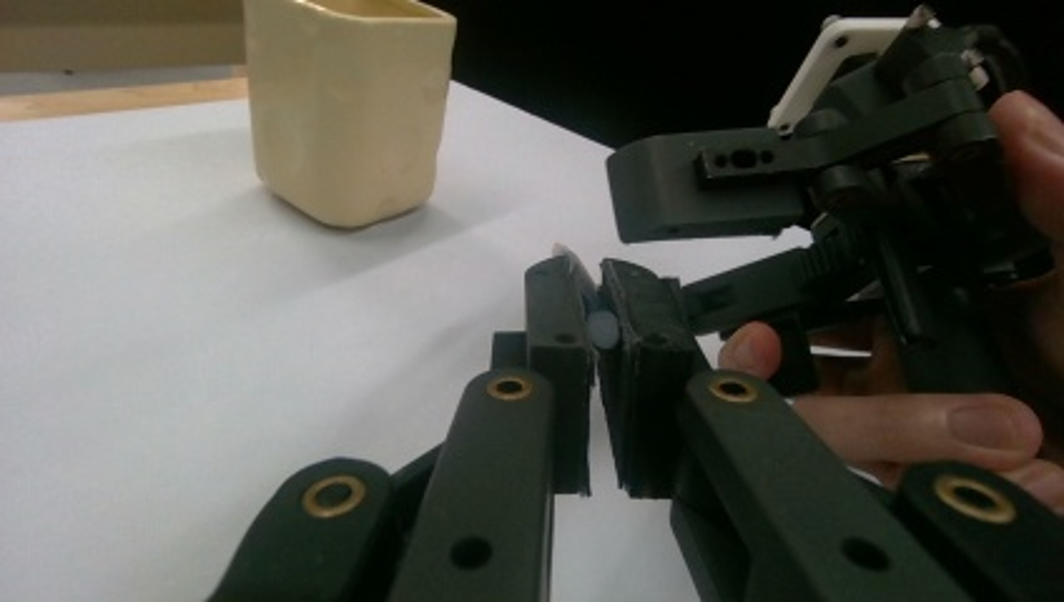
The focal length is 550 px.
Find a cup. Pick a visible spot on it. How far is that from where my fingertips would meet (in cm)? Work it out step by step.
Where the fingertips would meet: pixel (580, 310), depth ≈ 11.2 cm
Cup: pixel (347, 106), depth ≈ 25.4 cm
Ahead = object depth − fingertip depth = 25.4 − 11.2 = 14.2 cm
Right of the fingertips ≈ -9.6 cm
Down from the fingertips ≈ -9.3 cm
Distance = √(ahead² + right² + down²) = √(14.2² + (-9.6)² + (-9.3)²) = 19.5 cm
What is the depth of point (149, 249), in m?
0.255
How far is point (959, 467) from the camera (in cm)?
6.1
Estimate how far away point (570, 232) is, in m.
0.362
